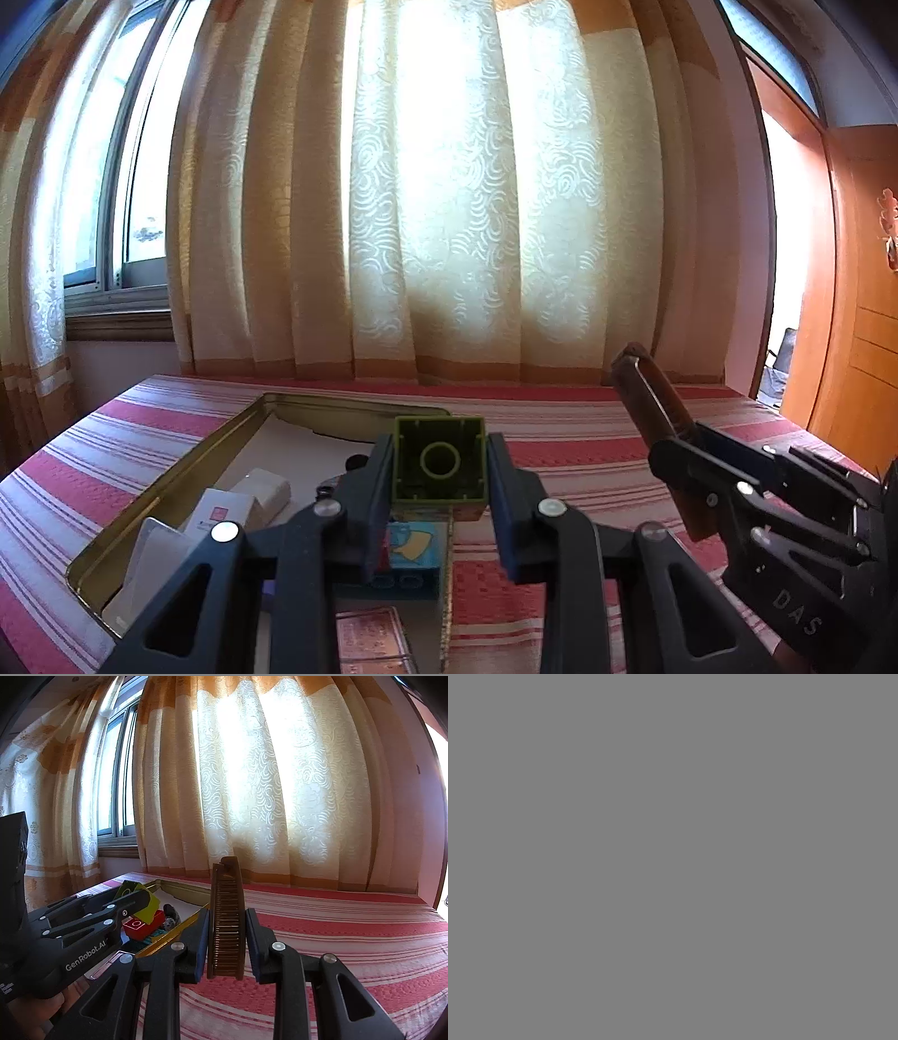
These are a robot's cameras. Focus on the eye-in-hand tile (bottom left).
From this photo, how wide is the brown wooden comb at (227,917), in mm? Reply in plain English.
A gripper closing on the brown wooden comb at (227,917) needs an opening of about 25 millimetres.
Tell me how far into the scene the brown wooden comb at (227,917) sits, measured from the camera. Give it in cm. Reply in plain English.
The distance from the camera to the brown wooden comb at (227,917) is 11.4 centimetres.
